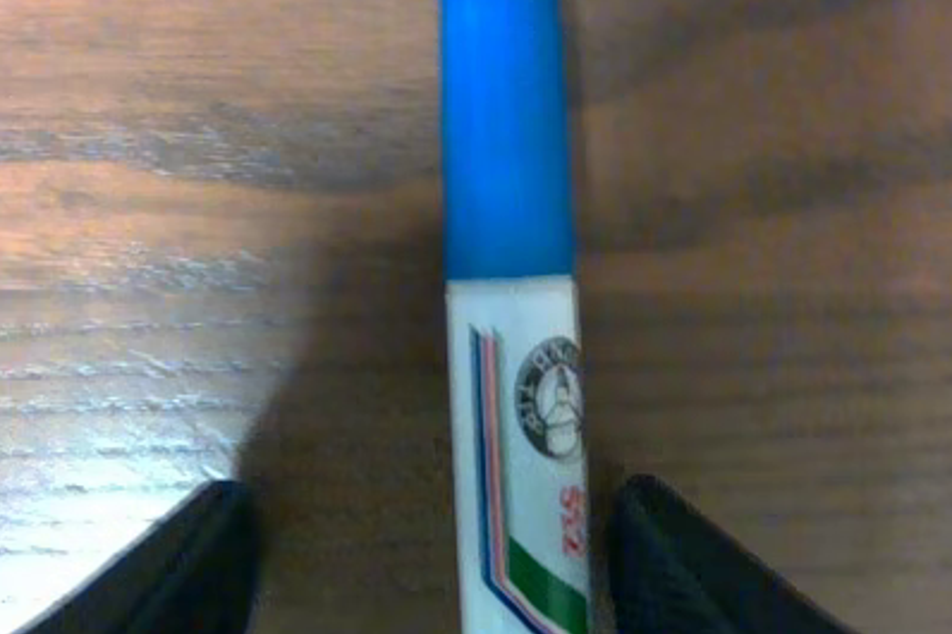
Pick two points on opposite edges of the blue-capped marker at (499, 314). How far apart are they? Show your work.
True span ≈ 1.4 cm
Edges: (448, 317), (574, 311)
Span in the image = sqrt((574 - 448)^2 + (317 - 311)^2) = 126 px
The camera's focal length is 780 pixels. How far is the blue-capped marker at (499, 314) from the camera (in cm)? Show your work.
Distance from the camera = focal length * true span / span in the image = 780 * 1.4 / 126 = 8.7 cm
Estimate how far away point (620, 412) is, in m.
0.099
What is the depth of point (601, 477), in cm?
9.9
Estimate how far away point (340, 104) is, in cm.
10.2
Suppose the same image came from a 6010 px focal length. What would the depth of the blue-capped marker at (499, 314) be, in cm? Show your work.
Distance from the camera = focal length * true span / span in the image = 6010 * 1.4 / 126 = 66.8 cm
